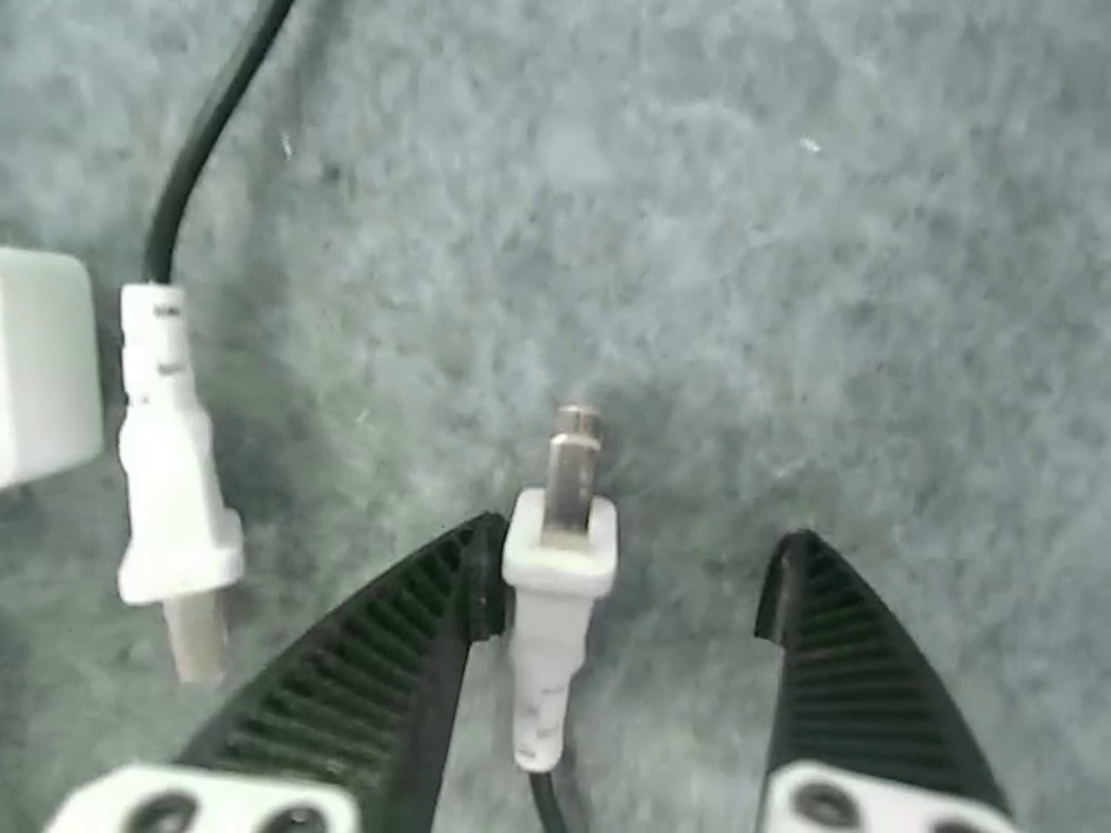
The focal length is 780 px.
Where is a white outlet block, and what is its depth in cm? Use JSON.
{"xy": [39, 384], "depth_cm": 10.0}
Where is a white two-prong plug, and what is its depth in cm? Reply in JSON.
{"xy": [556, 556], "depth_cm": 10.2}
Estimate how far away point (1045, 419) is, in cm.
12.2
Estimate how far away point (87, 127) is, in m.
0.115
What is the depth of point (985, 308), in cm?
12.0
